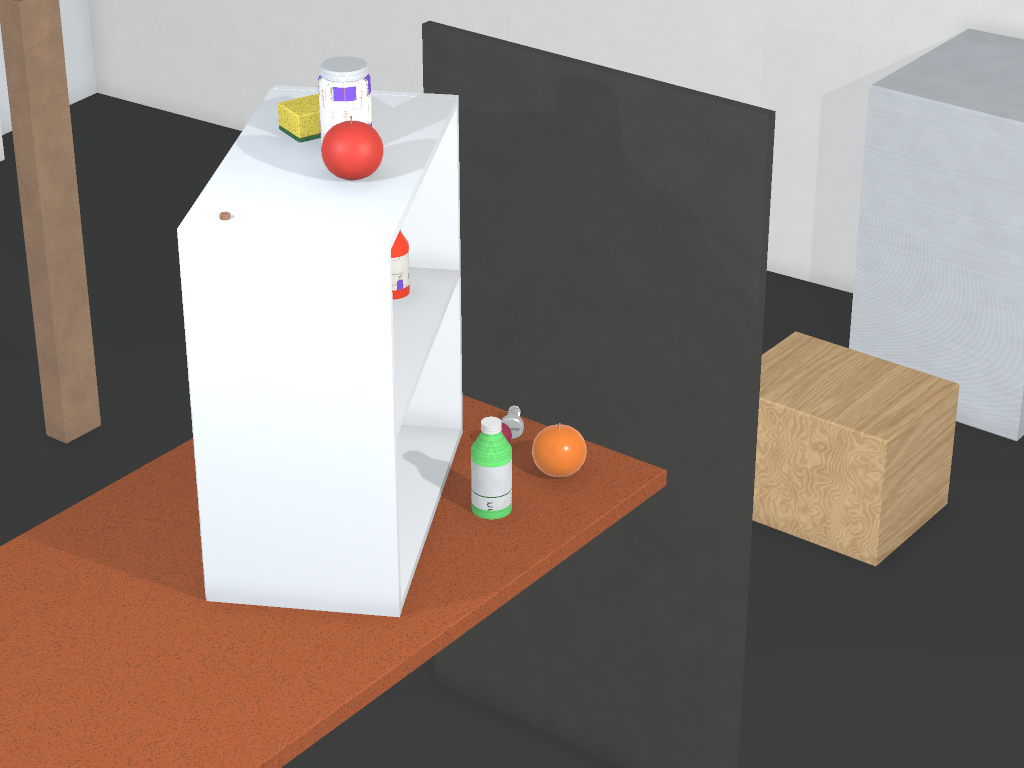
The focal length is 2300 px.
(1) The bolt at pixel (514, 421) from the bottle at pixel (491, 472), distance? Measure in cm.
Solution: 25
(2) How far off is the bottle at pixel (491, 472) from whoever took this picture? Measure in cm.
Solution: 338
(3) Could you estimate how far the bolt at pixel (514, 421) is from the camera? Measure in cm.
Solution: 361
